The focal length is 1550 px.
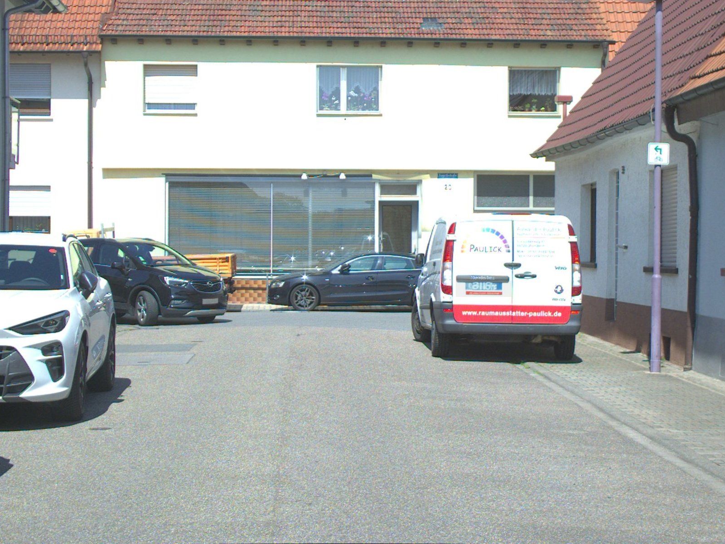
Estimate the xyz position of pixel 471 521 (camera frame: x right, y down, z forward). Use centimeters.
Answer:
(60, 136, 856)

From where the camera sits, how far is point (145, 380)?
17.2 metres

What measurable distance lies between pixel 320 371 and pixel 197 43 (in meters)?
21.5

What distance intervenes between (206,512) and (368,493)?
1.15 m

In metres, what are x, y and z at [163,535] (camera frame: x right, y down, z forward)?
(-1.03, 1.36, 8.03)

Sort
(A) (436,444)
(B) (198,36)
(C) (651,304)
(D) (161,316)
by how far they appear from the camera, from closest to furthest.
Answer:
1. (A) (436,444)
2. (C) (651,304)
3. (D) (161,316)
4. (B) (198,36)

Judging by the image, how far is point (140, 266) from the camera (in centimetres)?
2982

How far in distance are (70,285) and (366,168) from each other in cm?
2392

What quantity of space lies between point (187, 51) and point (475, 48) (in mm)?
7078

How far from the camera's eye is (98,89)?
3812 cm

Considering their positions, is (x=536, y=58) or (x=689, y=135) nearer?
(x=689, y=135)

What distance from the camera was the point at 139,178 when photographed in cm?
3820

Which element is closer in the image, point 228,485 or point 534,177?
point 228,485

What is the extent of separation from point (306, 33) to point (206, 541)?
3107cm

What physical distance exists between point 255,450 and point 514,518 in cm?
291

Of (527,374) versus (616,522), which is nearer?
(616,522)

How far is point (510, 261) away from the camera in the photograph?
19492 mm

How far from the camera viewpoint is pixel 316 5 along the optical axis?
39556mm

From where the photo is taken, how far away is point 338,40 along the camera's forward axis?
125 ft

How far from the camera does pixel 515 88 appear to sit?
38314 mm

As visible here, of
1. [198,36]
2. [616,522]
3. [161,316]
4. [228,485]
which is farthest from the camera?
[198,36]

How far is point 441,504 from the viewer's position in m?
9.09

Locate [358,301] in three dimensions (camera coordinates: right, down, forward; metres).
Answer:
(-0.10, 0.66, 35.46)
